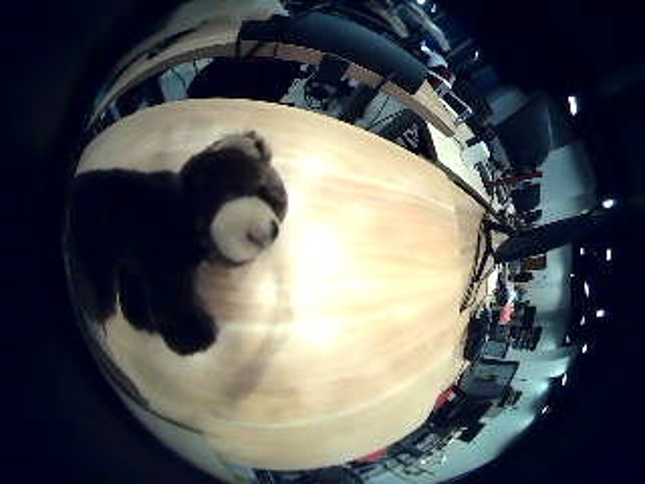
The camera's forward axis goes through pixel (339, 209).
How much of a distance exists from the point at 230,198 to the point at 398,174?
237 millimetres

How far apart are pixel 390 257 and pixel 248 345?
193 mm

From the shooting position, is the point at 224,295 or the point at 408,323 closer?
the point at 224,295

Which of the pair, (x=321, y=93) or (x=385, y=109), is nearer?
(x=321, y=93)

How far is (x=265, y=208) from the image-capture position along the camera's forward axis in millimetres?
72

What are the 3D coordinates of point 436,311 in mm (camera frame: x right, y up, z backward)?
(179, -160, -215)

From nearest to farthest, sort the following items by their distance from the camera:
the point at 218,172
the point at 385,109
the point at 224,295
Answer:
the point at 218,172 < the point at 224,295 < the point at 385,109

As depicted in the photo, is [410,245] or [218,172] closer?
[218,172]

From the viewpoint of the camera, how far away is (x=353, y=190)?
0.617 ft

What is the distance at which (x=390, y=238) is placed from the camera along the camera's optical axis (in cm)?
19.7

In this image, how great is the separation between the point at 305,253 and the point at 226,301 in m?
0.091

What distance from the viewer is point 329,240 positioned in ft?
0.532

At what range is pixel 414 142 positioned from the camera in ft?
3.867

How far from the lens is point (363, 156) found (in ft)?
0.683

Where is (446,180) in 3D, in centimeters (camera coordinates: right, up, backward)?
(26.7, 10.2, -31.0)

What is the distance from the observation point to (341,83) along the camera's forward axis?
36.42 inches

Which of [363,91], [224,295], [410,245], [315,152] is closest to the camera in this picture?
[224,295]

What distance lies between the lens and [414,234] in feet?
0.719

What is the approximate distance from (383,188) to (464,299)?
442 mm

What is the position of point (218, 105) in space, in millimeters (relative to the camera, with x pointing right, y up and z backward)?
(-159, 157, -134)

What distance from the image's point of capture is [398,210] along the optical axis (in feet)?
0.701

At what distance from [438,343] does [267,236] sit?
1.176ft
